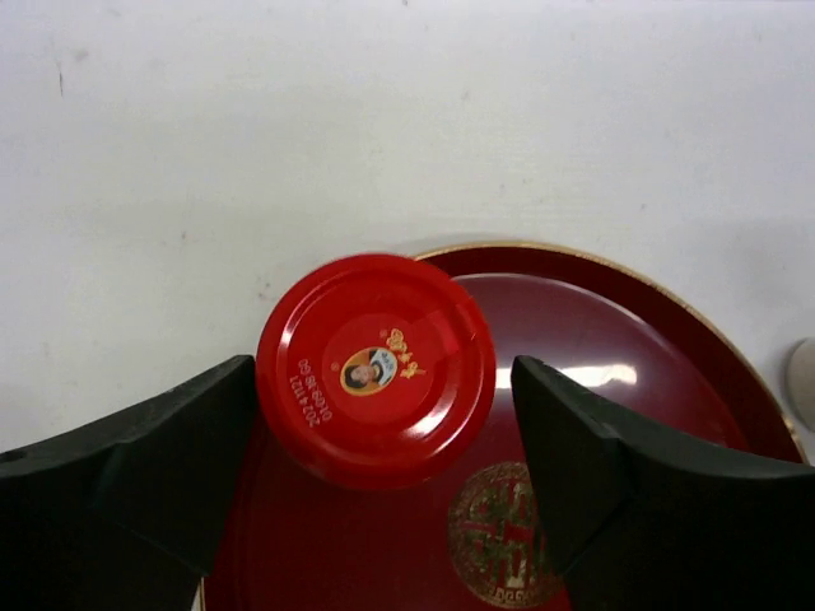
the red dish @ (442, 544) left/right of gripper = right
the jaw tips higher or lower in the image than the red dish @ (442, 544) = higher
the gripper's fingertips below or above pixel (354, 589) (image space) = above
